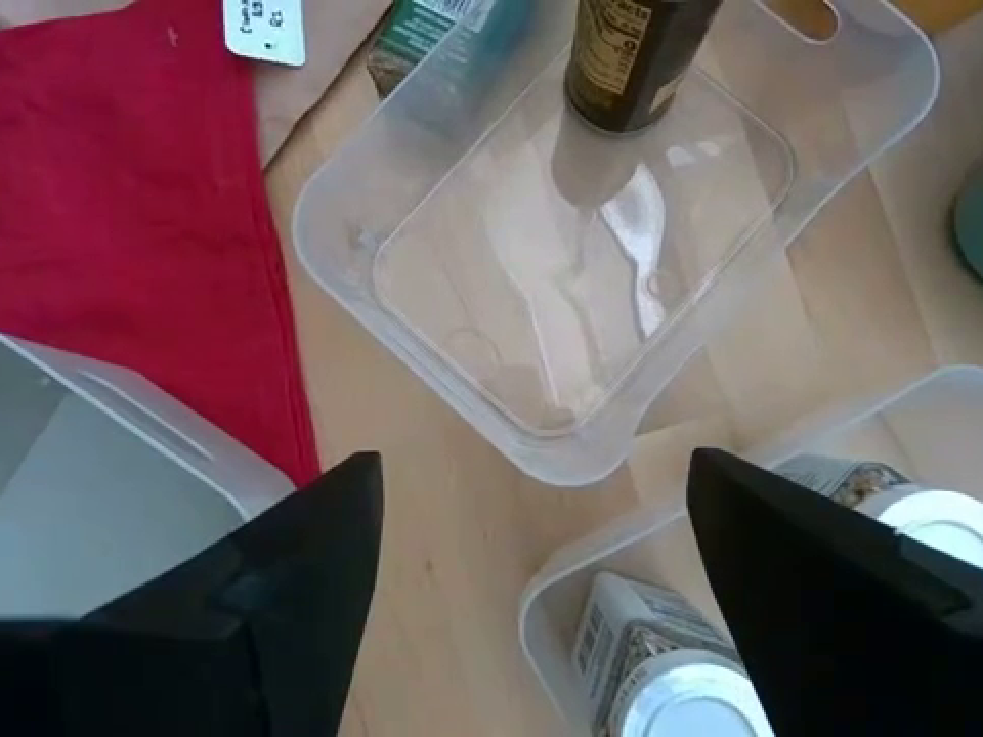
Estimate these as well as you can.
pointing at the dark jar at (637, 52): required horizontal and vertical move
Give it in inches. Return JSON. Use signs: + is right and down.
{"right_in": 1.8, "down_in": -3.0}
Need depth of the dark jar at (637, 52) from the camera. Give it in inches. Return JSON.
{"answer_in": 9.1}
